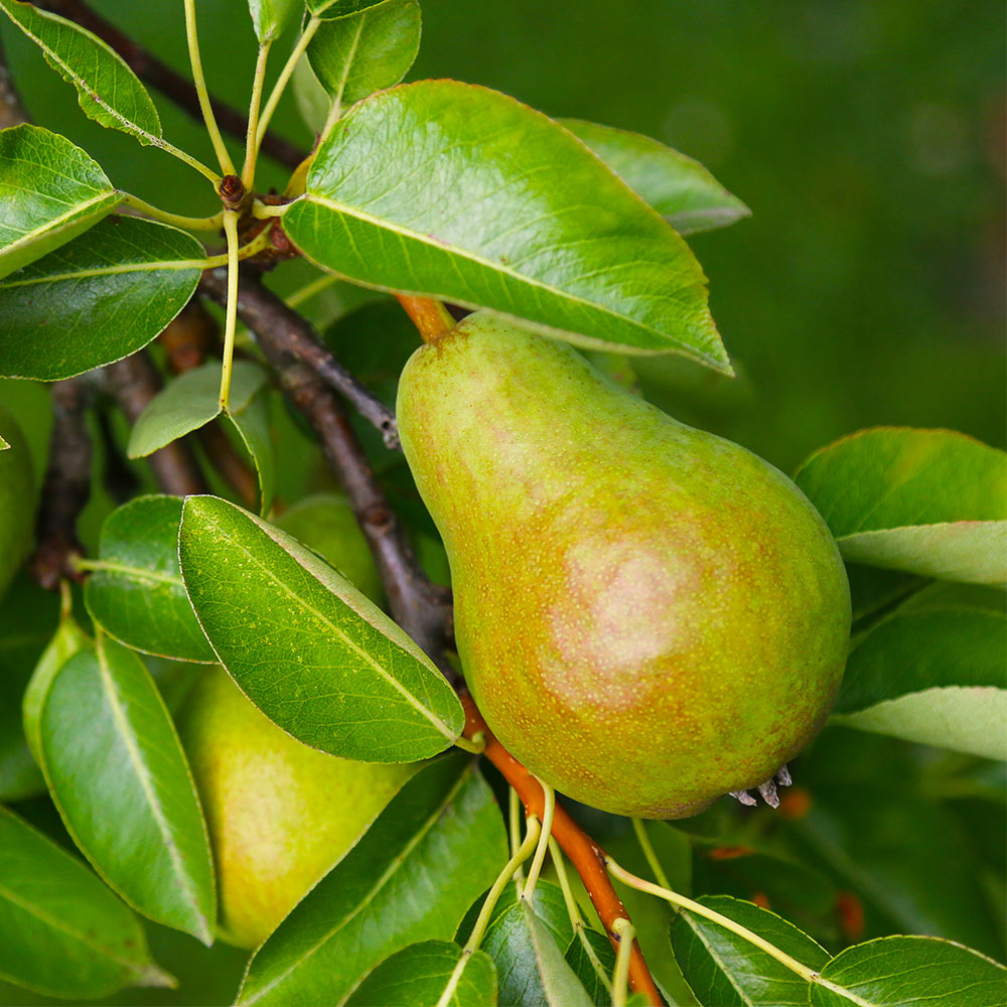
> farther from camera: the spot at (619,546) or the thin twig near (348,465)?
I think the thin twig near (348,465).
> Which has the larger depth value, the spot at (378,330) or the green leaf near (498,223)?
I'd go with the spot at (378,330).
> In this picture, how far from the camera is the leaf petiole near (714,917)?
About 29.7 cm.
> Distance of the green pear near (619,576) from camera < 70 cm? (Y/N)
Y
